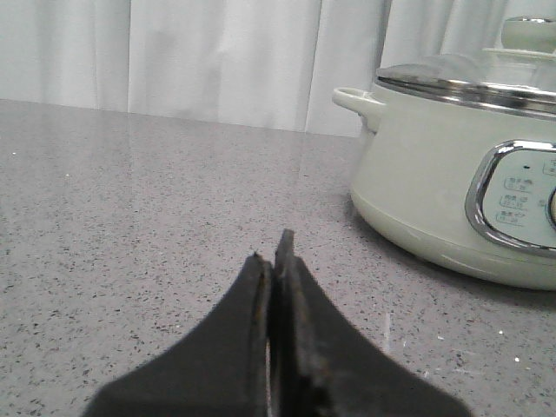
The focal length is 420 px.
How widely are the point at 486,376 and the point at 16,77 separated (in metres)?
0.821

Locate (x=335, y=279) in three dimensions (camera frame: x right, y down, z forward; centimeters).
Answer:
(4.2, 6.6, 31.3)

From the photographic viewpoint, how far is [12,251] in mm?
305

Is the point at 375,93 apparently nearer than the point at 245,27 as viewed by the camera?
Yes

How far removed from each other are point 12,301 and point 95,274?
0.164 ft

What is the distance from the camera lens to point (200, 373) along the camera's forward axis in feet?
0.204

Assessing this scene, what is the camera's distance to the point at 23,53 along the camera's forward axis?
73.0 cm

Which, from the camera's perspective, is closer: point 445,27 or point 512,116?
point 512,116

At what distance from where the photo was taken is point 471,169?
0.952ft

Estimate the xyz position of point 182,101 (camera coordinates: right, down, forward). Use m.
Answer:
(-0.173, -0.157, 0.764)

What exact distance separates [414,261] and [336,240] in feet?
0.219

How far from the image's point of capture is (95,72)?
0.741m

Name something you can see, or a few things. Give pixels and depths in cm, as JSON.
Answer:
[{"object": "pot", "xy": [452, 174], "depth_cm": 29.9}]

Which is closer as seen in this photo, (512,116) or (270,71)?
(512,116)

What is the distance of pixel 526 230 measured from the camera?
0.280m

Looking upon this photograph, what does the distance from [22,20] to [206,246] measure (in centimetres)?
61.2

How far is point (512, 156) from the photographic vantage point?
10.78 inches

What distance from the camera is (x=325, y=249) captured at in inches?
13.98
